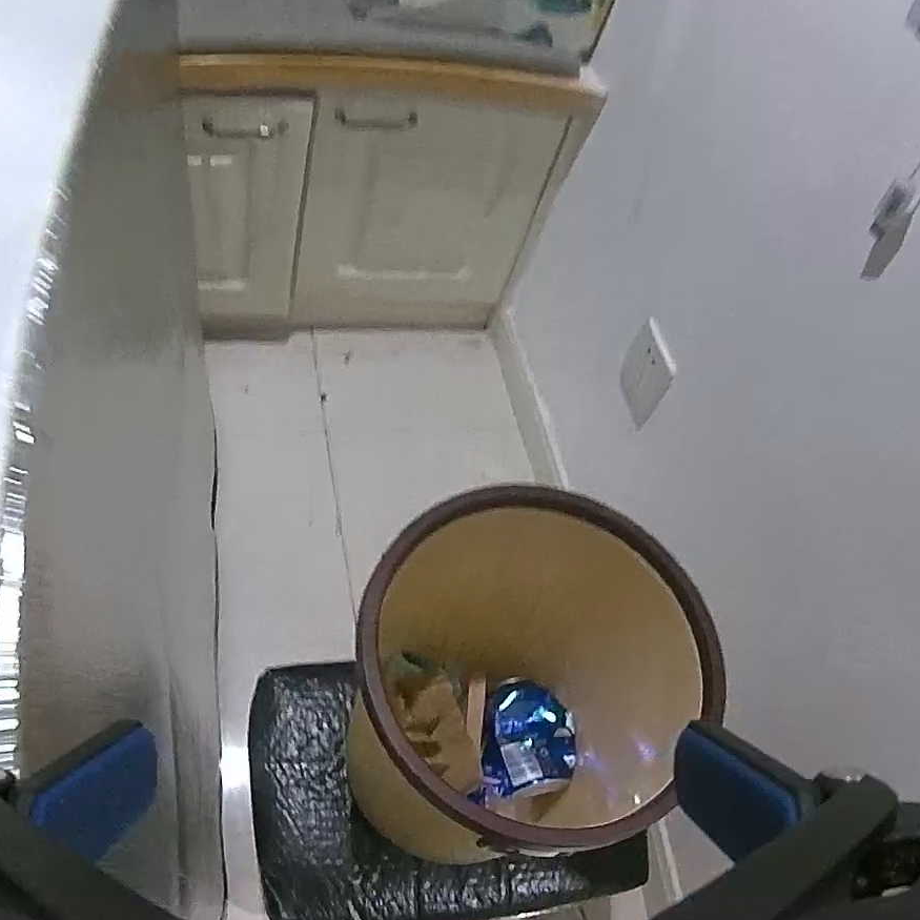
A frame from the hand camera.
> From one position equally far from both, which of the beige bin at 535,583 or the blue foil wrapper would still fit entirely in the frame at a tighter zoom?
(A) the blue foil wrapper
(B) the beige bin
A
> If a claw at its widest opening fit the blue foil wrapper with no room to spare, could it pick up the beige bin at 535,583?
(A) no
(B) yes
A
